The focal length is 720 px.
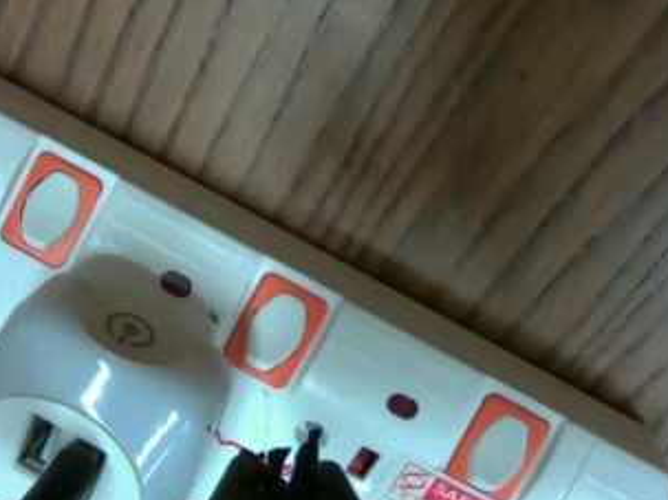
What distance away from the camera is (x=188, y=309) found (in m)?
0.149

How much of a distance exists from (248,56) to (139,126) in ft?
0.101

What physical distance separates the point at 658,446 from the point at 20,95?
0.166 metres

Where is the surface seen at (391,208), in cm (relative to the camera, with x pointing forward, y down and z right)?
(16.3, -1.0, 1.3)

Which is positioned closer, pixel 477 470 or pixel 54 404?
pixel 54 404

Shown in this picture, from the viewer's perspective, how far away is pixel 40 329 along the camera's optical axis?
0.125 meters

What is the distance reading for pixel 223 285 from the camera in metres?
0.151

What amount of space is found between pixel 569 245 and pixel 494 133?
1.21 inches

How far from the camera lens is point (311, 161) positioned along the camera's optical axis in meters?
0.161

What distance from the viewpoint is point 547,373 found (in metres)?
0.171

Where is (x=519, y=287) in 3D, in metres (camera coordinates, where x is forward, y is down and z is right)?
(0.166, 0.008, 0.042)

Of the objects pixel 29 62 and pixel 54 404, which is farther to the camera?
pixel 29 62

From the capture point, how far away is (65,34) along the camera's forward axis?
0.157 meters

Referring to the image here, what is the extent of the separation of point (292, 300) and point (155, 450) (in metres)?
0.042

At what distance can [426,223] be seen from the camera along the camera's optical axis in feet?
0.535

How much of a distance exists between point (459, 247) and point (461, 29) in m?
0.048

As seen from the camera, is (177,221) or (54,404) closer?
(54,404)

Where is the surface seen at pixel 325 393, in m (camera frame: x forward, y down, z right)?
(0.153, 0.030, -0.002)

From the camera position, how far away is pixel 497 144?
0.154m

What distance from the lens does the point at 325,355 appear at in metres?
0.152
